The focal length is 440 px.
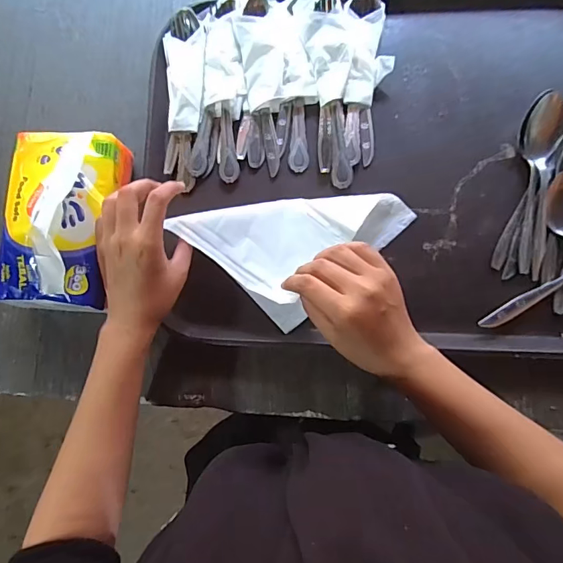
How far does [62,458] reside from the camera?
34.5 cm

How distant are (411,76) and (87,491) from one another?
50.0cm

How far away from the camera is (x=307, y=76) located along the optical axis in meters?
0.47

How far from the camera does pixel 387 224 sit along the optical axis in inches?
18.00

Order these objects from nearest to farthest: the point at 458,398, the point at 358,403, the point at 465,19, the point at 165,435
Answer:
the point at 458,398 → the point at 358,403 → the point at 465,19 → the point at 165,435

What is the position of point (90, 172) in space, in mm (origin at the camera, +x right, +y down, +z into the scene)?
(-187, -104, 407)

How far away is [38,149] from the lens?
41.3 cm

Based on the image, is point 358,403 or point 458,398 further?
point 358,403

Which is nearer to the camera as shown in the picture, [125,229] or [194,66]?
[125,229]

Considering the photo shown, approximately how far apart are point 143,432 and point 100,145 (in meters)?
1.13

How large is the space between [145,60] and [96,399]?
38.8 centimetres

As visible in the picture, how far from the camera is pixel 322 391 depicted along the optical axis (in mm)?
442

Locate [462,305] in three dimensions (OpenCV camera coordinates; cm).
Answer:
(16.9, 2.5, 44.7)

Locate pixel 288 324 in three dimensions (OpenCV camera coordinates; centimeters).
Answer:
(0.4, 4.5, 44.4)

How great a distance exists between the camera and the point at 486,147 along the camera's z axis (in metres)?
0.48

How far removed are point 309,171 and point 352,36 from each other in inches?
5.33

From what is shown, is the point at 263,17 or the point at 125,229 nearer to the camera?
the point at 125,229

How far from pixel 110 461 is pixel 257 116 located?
36.8 centimetres

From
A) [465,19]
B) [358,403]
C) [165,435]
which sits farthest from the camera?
[165,435]

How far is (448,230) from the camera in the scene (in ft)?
1.51

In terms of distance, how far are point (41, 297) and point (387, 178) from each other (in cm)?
36.3

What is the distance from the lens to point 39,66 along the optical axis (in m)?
0.50

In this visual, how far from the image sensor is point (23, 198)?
40.3 cm
